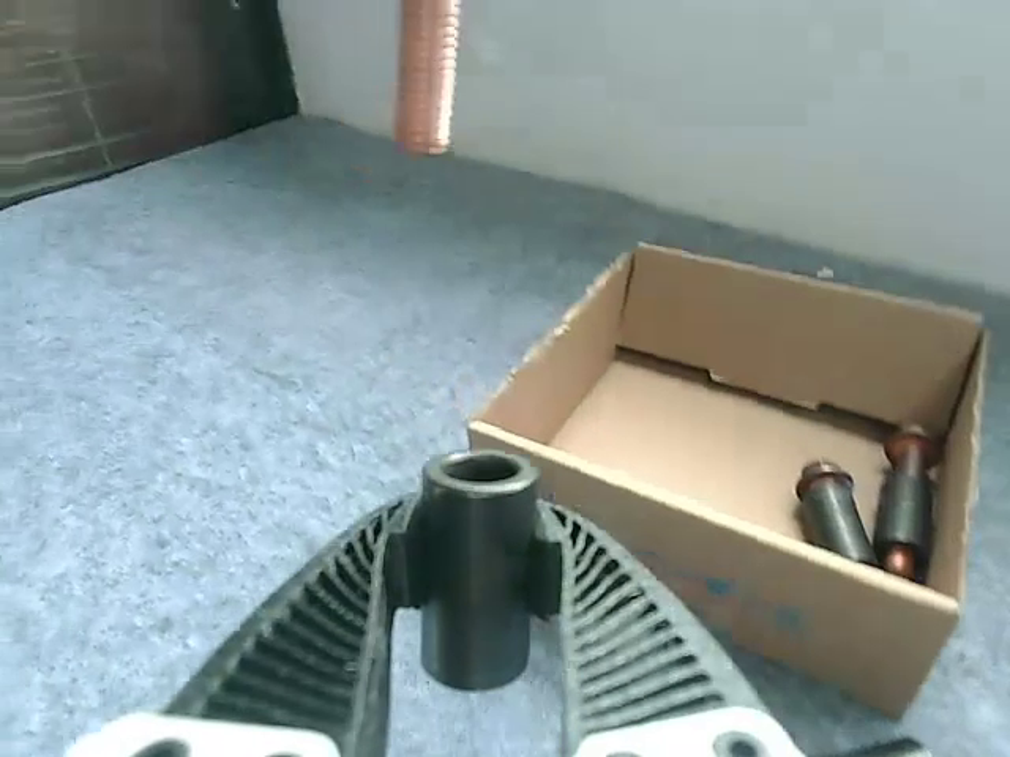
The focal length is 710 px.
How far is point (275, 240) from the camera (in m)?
0.50
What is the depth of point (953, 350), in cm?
28.9
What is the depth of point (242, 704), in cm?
7.4
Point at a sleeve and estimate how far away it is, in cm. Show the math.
Position in the image: (475, 585)
Opposite edges: (472, 451), (472, 689)
Size in pixels = 689 - 451 = 238 px
Actual size ≈ 3.8 cm
Depth = focal length · actual size / size in pixels = 710 · 3.8 / 238 = 11.3 cm
